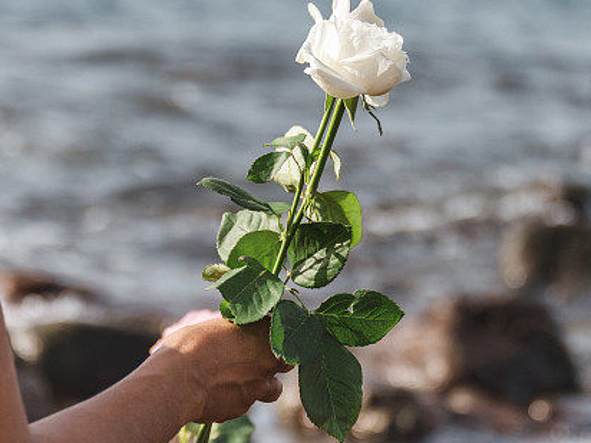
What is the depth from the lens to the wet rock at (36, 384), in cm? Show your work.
Edge pixels: (16, 354), (36, 420)
Actual size across the line of sight ~ 22.8 cm
Apparent size = sqrt((36 - 16)**2 + (420 - 354)**2) = 69 px
Focal length ~ 1220 px
Distance = focal length * actual size / apparent size = 1220 * 22.8 / 69 = 403.1 cm
